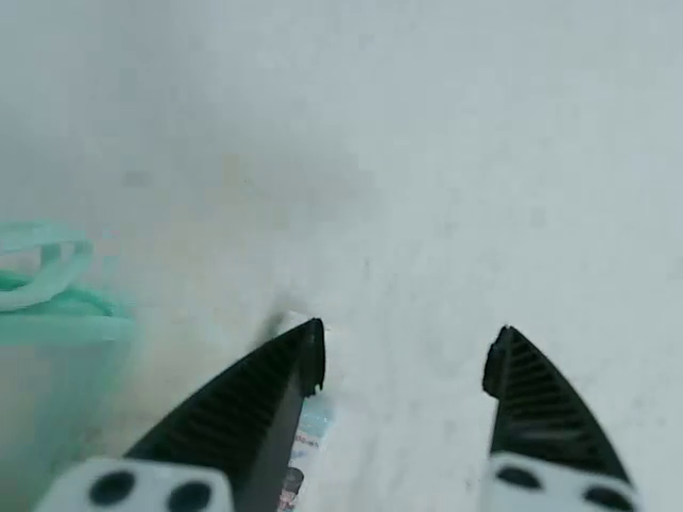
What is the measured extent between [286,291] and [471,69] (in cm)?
13.1

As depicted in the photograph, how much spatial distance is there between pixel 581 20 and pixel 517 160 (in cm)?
7.0

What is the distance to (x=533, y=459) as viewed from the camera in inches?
3.17

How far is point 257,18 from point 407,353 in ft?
0.549

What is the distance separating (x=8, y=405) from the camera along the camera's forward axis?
21.8 cm

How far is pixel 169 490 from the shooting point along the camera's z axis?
2.77 inches

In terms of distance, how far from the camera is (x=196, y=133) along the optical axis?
0.220 metres

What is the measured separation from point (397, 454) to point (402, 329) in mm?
56

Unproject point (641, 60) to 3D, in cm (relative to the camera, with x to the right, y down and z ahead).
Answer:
(13.0, -8.8, 21.7)

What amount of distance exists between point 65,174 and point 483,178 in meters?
0.191

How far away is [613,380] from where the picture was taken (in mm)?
213

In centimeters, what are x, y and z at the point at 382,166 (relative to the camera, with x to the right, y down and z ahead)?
(1.4, -4.1, 21.7)

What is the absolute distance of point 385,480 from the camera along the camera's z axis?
21.4cm

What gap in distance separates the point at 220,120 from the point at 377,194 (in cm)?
7.9

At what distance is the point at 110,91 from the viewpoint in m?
0.222

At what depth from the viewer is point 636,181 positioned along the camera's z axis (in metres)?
0.215

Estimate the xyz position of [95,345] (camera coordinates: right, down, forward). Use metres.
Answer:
(-0.116, 0.040, 0.218)

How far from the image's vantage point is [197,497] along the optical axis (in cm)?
7.1
